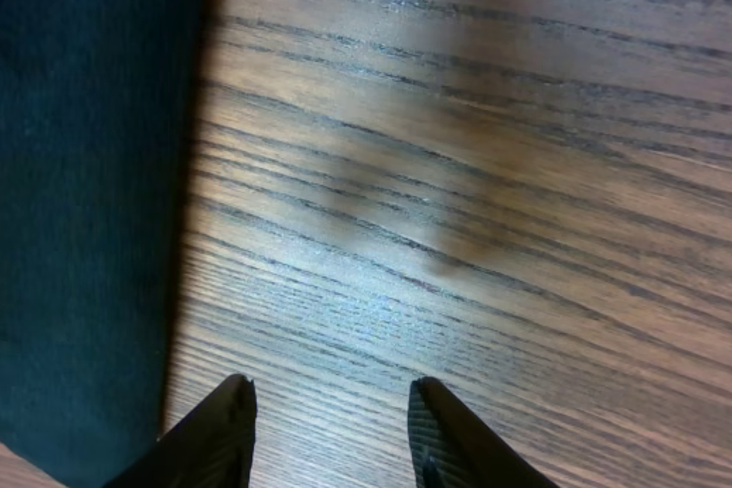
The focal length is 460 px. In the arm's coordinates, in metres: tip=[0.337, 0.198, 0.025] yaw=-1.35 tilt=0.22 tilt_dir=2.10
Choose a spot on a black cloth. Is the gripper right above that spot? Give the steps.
Black cloth: at (38, 65)
Going straight down, the gripper lands at: (355, 305)
Offset right in the picture ≈ -0.071 m
Offset up in the picture ≈ 0.060 m
Picture right, in the arm's axes = (cos(yaw), sin(yaw)) = (cos(-1.35), sin(-1.35)) = (0.219, -0.976)
Picture up, in the arm's axes = (-sin(yaw), cos(yaw)) = (0.976, 0.219)
Move = offset right × picture right + offset up × picture up = -0.071 × (0.219, -0.976) + 0.060 × (0.976, 0.219) = (0.043, 0.082) m
New position = tip + move = (0.337, 0.198) + (0.043, 0.082) = (0.380, 0.280) m
Distance to move = √(0.043² + 0.082²) = 0.093 m
Lined up (within 0.02 m)? 0.093 ≥ 0.02, so no
